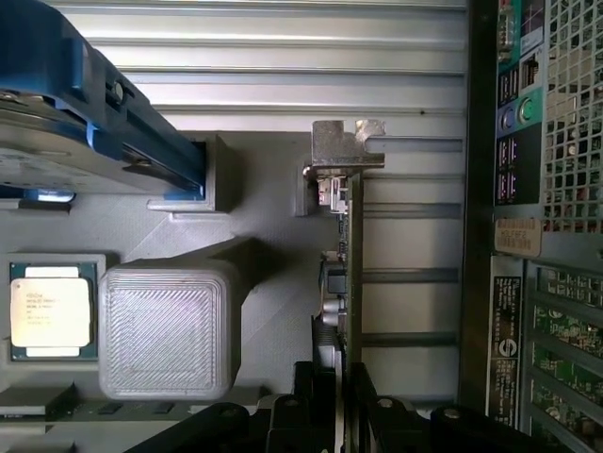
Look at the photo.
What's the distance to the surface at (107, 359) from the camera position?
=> about 0.076 metres
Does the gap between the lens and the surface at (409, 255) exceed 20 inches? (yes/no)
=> no
